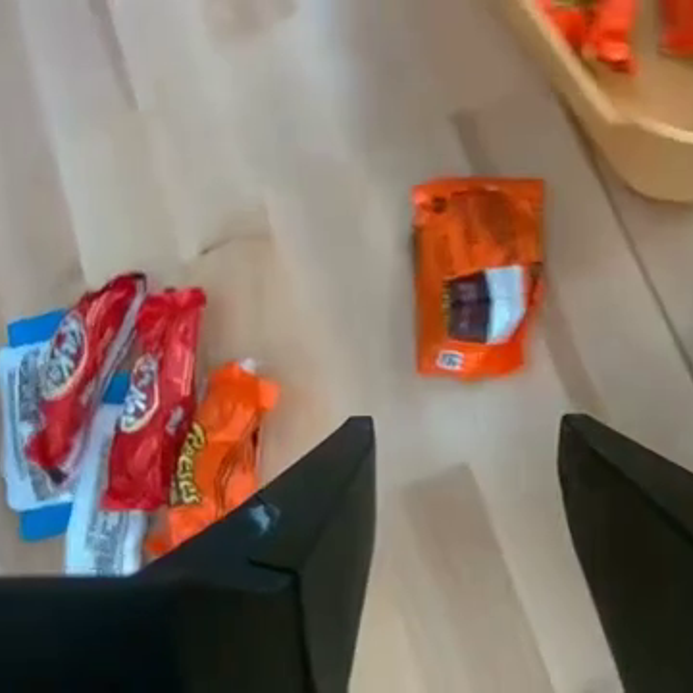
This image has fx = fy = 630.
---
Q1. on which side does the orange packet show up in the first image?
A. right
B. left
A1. A

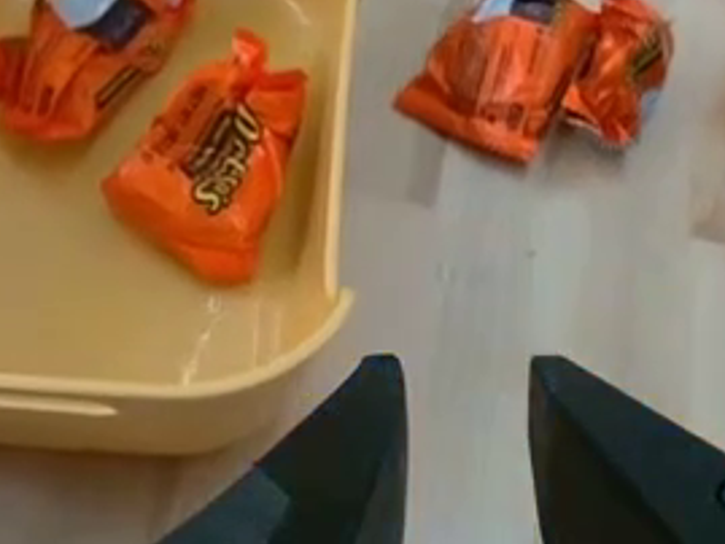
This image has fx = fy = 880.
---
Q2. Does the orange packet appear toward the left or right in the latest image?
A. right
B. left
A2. B

